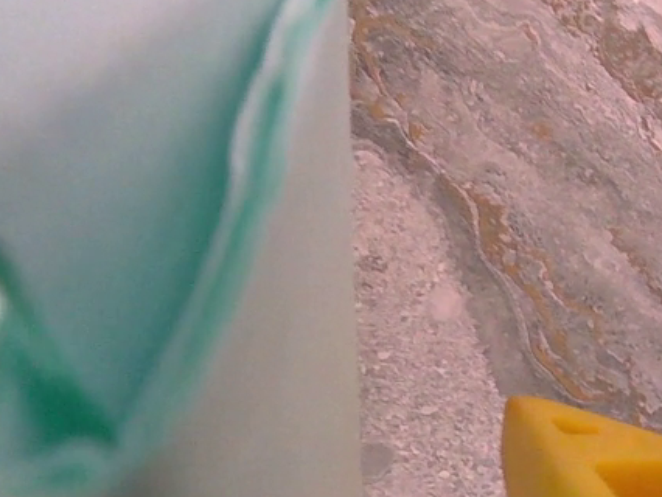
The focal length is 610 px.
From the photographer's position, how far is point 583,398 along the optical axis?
208mm

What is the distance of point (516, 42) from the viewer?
0.727 feet

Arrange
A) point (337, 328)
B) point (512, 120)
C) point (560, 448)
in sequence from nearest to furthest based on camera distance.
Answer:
point (560, 448)
point (337, 328)
point (512, 120)

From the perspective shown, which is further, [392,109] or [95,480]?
[392,109]

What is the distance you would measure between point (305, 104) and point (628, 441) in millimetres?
151

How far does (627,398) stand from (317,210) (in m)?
0.127

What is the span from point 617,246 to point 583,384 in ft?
0.170

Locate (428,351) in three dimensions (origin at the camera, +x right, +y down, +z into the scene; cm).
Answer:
(3.2, 3.4, 20.3)

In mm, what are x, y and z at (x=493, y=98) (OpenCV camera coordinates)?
(60, -55, 217)

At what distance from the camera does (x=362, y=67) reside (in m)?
0.211

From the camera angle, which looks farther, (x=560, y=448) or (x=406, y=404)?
(x=406, y=404)

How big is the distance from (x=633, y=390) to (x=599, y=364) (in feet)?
0.052

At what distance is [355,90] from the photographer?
0.689 feet

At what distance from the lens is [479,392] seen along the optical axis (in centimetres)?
20.3

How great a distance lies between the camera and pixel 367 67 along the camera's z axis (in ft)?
0.695

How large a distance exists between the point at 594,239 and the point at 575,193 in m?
0.018

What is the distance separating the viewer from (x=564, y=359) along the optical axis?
209mm

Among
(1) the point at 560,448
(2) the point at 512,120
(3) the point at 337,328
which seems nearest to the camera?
(1) the point at 560,448

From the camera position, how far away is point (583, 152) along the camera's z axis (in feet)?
0.721

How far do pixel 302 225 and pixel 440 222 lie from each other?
0.050 meters

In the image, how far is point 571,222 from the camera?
216 millimetres

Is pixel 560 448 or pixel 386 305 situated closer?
pixel 560 448

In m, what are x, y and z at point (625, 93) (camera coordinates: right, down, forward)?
(0.115, -0.060, 0.226)
